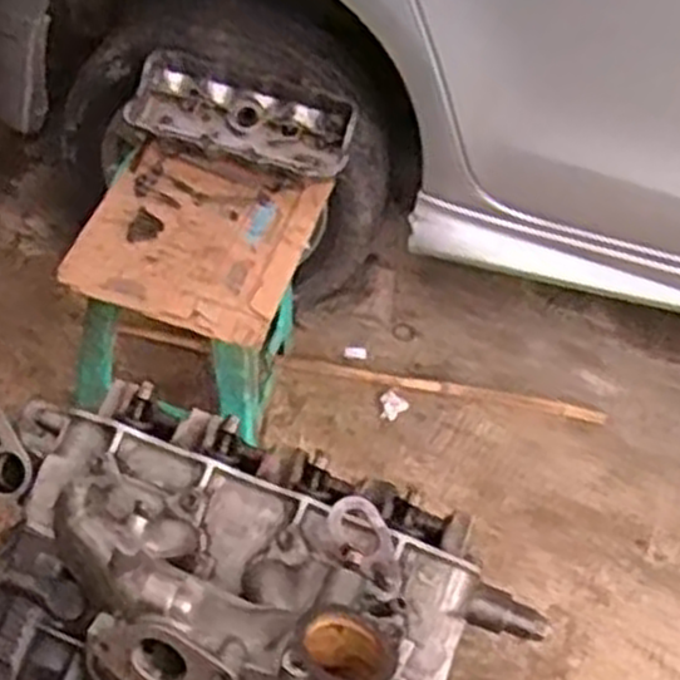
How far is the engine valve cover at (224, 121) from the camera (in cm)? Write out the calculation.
Edges: (137, 86), (350, 145)
Physical size ≈ 32.5 cm
Size in the image = √((350 − 137)² + (145 − 86)²) = 221 px
Focal length ≈ 970 px
Depth = focal length × physical size ÷ size in the image = 970 × 32.5 ÷ 221 = 142.6 cm
